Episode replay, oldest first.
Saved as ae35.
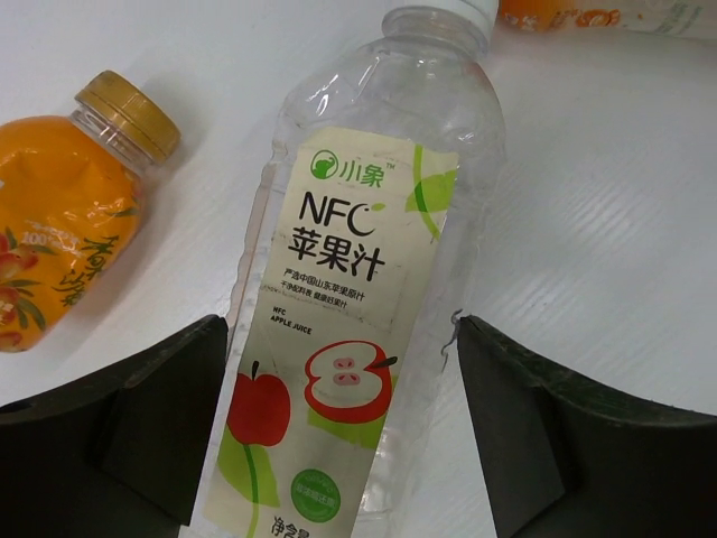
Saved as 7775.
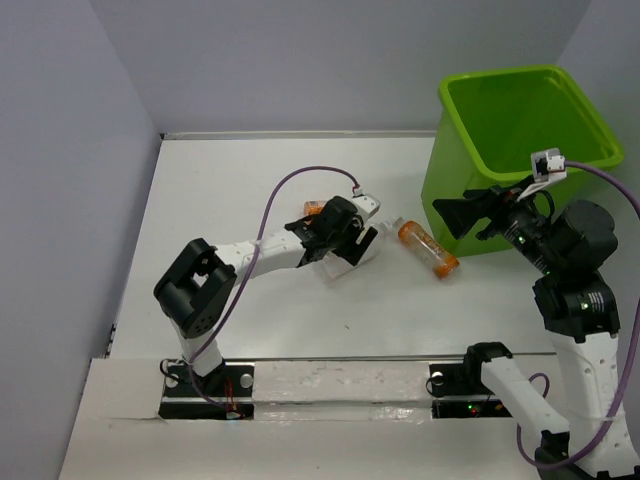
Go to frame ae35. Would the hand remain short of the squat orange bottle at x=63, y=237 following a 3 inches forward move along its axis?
no
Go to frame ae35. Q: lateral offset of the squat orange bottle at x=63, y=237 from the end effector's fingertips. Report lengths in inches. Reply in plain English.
For the squat orange bottle at x=63, y=237: 4.4 inches to the left.
